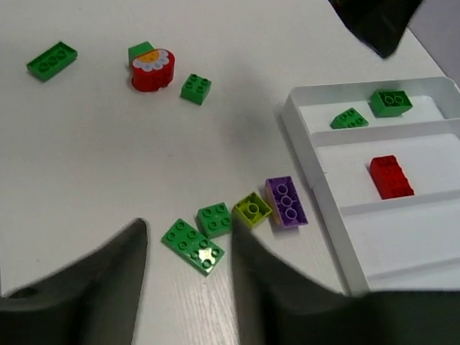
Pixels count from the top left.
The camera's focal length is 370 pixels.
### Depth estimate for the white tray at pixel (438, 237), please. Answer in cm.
About 45.0 cm from the camera.

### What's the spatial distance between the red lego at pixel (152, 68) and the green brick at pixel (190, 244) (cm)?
24.2 cm or so.

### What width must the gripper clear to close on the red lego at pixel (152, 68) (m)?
It measures about 0.055 m.

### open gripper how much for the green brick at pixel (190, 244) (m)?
It's about 0.032 m across.

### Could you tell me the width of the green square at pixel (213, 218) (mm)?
Looks like 35 mm.

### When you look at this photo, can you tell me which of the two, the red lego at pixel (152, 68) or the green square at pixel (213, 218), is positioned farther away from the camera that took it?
It's the red lego.

